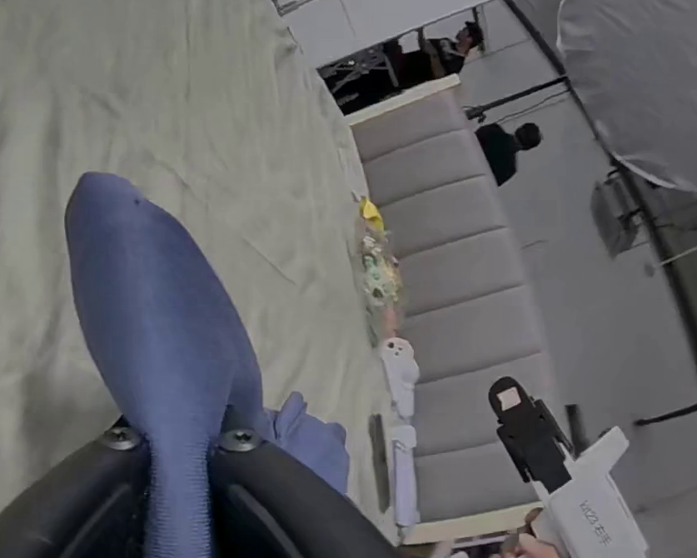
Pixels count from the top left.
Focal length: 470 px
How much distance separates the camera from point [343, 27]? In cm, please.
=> around 301 centimeters
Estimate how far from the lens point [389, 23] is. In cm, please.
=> around 285 centimeters
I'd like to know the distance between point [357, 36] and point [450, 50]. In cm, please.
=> around 166 centimeters
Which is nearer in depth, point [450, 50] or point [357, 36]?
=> point [357, 36]
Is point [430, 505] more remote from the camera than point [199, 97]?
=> yes
